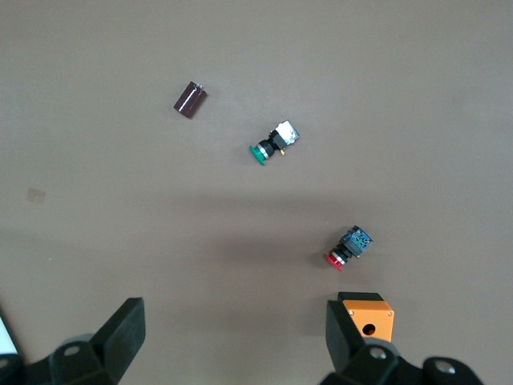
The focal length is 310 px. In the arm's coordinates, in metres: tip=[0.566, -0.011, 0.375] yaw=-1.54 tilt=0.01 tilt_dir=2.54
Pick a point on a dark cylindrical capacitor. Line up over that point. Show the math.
Dark cylindrical capacitor: pixel (193, 96)
Where the gripper would land: (251, 201)
Offset right in the image ≈ -0.088 m
Offset up in the image ≈ 0.174 m
Image right, in the arm's axes = (cos(yaw), sin(yaw)) = (cos(-1.54), sin(-1.54)) = (0.031, -1.000)
Image up, in the arm's axes = (-sin(yaw), cos(yaw)) = (1.000, 0.031)
Move = offset right × image right + offset up × image up = -0.088 × (0.031, -1.000) + 0.174 × (1.000, 0.031) = (0.171, 0.093) m
Goal = tip + move = (0.566, -0.011) + (0.171, 0.093) = (0.737, 0.082) m
Distance to move = √(0.171² + 0.093²) = 0.195 m
Lined up before moving (within 0.02 m)? 0.195 ≥ 0.02, so no
